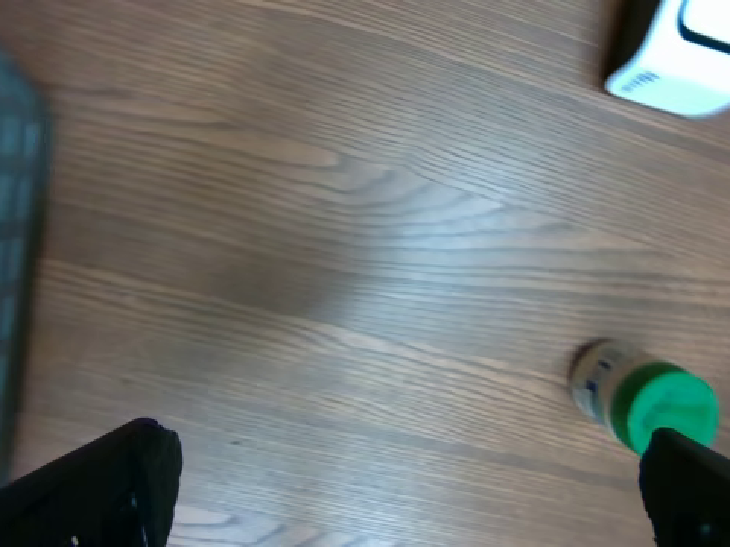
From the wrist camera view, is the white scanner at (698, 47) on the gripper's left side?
no
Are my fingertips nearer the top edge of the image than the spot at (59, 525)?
yes
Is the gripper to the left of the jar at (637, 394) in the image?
yes
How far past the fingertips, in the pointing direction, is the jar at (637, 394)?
around 18.2 centimetres
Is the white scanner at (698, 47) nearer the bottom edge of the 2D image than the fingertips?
no
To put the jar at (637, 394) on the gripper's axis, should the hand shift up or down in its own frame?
down
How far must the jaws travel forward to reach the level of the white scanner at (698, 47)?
around 27.7 centimetres
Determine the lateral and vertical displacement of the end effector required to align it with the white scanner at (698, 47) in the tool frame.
18.9 centimetres right / 6.5 centimetres up
